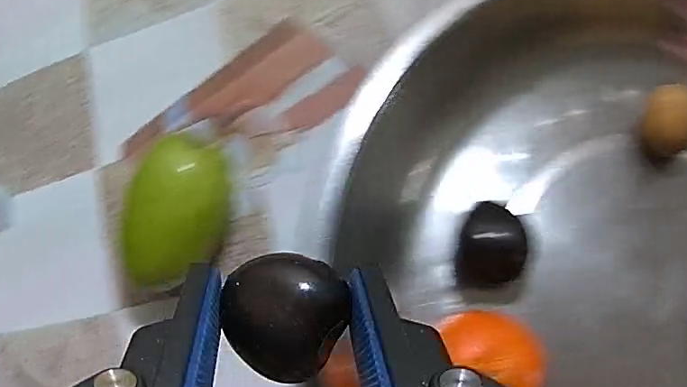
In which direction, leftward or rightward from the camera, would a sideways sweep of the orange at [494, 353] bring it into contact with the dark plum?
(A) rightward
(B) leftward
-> B
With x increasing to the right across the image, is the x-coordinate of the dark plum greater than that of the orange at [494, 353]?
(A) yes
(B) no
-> B
